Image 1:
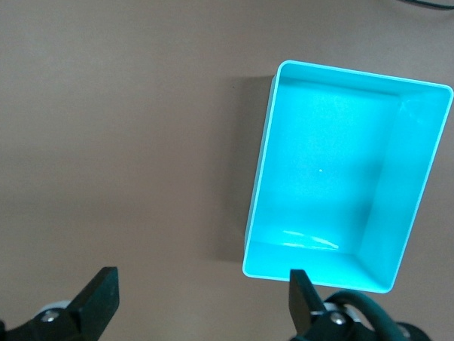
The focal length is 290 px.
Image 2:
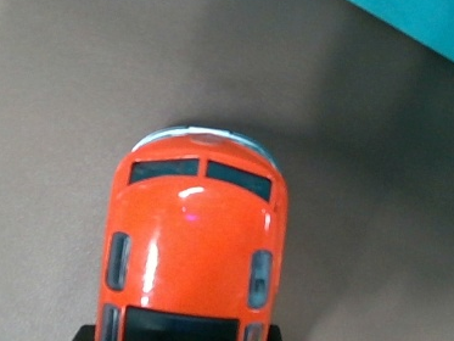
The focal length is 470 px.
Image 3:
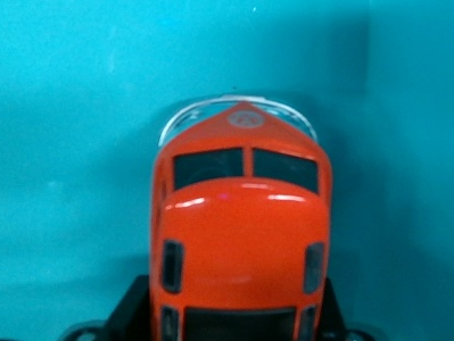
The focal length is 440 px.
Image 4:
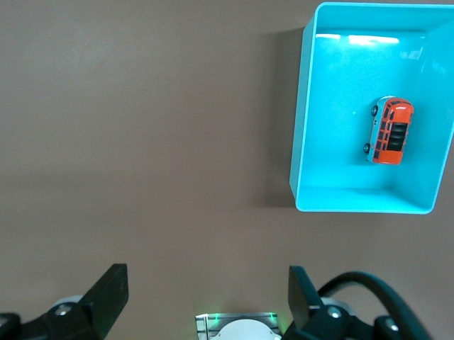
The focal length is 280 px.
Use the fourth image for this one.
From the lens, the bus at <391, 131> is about 48.0 centimeters away.
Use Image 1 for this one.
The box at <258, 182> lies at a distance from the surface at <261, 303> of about 28.7 centimeters.
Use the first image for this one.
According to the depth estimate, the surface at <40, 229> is 53.9 centimeters from the camera.
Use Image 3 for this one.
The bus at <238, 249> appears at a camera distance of 10.3 centimeters.
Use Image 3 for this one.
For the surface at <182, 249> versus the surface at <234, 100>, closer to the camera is the surface at <182, 249>.
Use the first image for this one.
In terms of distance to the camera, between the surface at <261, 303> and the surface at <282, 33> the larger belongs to the surface at <261, 303>.
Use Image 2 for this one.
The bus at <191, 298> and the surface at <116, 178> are 3.8 centimeters apart.
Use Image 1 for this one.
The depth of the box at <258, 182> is 43.3 centimeters.
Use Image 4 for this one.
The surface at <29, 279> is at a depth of 63.1 centimeters.
